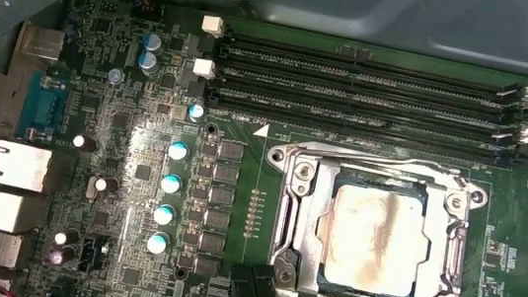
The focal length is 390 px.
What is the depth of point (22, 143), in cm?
15.2
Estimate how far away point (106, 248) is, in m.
0.17
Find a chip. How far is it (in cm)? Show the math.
Position in the image: (231, 150)
Edge pixels: (219, 148), (243, 152)
Size in pixels = sqrt((243 - 219)^2 + (152 - 148)^2) = 24 px
True size: about 1.1 cm
Distance from the camera = focal length * true size / size in pixels = 390 * 1.1 / 24 = 17.9 cm
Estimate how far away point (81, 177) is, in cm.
17.9
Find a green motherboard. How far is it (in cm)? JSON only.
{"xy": [134, 114], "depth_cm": 18.3}
